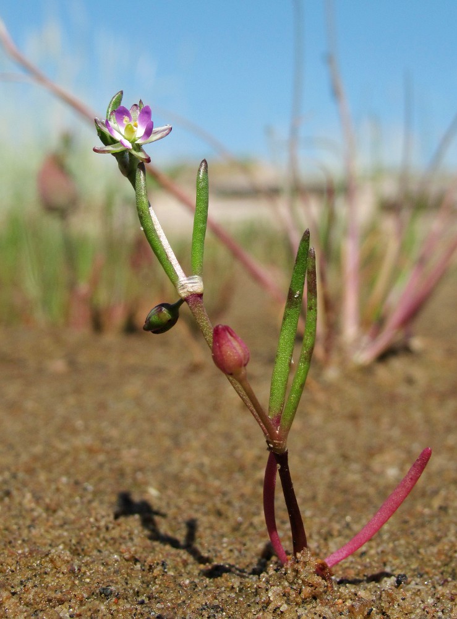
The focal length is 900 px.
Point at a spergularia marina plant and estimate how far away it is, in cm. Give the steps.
Position in the image: (227, 343)
Endpoints: (115, 95), (357, 548)
Span in the image = √((357 − 115)² + (548 − 95)²) = 514 px
Physical span ≈ 4.8 cm
Distance from the camera = focal length × physical span / span in the image = 900 × 4.8 / 514 = 8.4 cm
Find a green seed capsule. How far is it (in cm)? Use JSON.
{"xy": [162, 317], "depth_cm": 8.3}
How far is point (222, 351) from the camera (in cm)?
8.1
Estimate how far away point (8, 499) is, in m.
0.12
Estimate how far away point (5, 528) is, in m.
0.11
